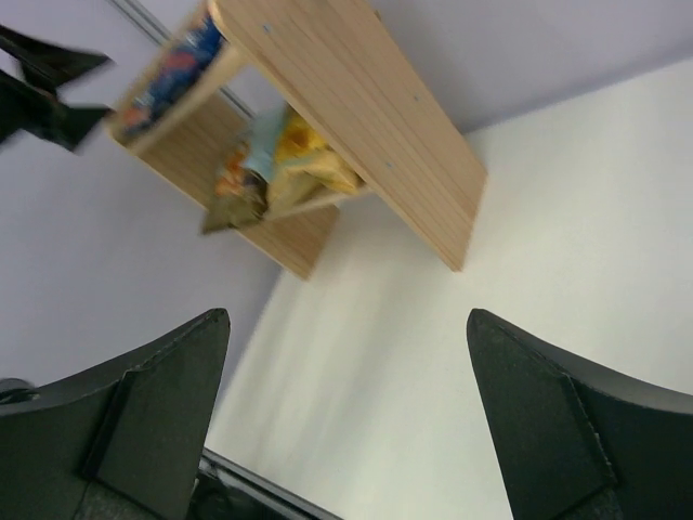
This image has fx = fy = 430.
the surface at (x=309, y=449) z-depth - 66 cm
depth at the surface at (x=296, y=470) - 65 cm
depth to the surface at (x=429, y=190) - 61 cm
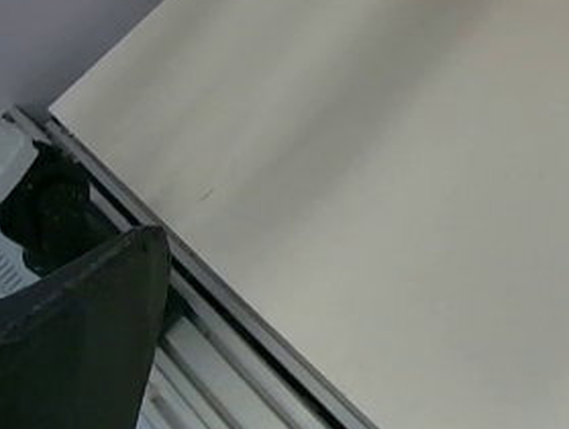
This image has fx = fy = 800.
the surface at (x=284, y=417) z-depth - 58 cm
depth at the surface at (x=480, y=415) - 51 cm
depth to the surface at (x=527, y=235) - 56 cm
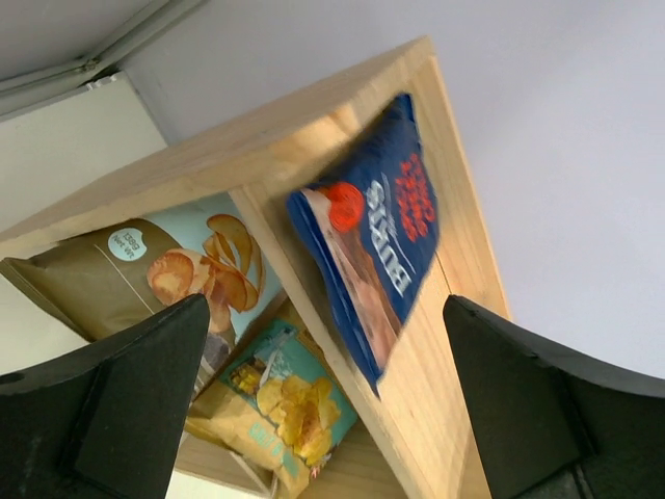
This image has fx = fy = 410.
the surface at (x=575, y=371) z-depth - 8 cm
depth at the surface at (x=548, y=161) - 46 cm
depth to the surface at (x=224, y=52) - 54 cm
